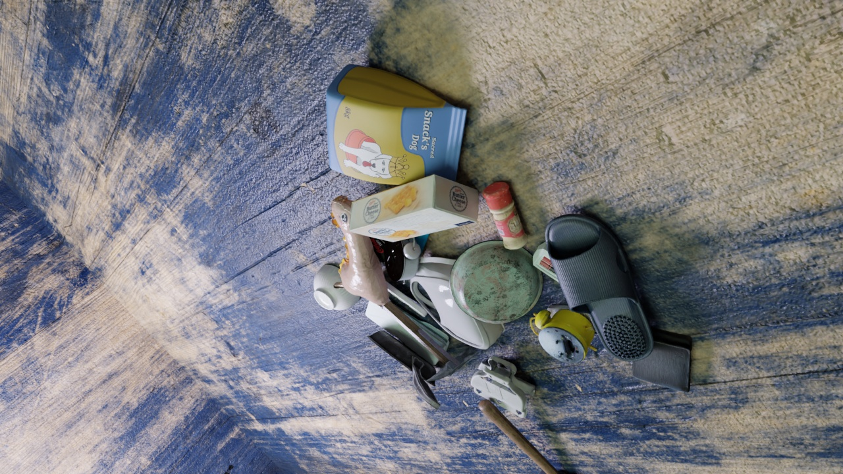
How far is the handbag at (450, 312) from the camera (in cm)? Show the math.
Opposite edges: (420, 258), (487, 348)
Actual size ≈ 21.6 cm
Size in pixels = √((487 − 420)² + (348 − 258)²) = 112 px
Focal length ≈ 600 px
Distance = focal length × actual size ÷ size in pixels = 600 × 21.6 ÷ 112 = 115.7 cm
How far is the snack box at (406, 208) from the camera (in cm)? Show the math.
Opposite edges: (348, 226), (477, 191)
Actual size ≈ 22.2 cm
Size in pixels = √((477 − 348)² + (226 − 191)²) = 134 px
Distance = focal length × actual size ÷ size in pixels = 600 × 22.2 ÷ 134 = 99.4 cm
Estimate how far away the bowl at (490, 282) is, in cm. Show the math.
Opposite edges: (449, 280), (542, 280)
Actual size ≈ 15.4 cm
Size in pixels = 542 − 449 = 93 px
Distance = focal length × actual size ÷ size in pixels = 600 × 15.4 ÷ 93 = 99.4 cm
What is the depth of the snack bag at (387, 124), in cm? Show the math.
Opposite edges: (326, 124), (465, 124)
Actual size ≈ 21.5 cm
Size in pixels = 465 − 326 = 139 px
Distance = focal length × actual size ÷ size in pixels = 600 × 21.5 ÷ 139 = 92.8 cm
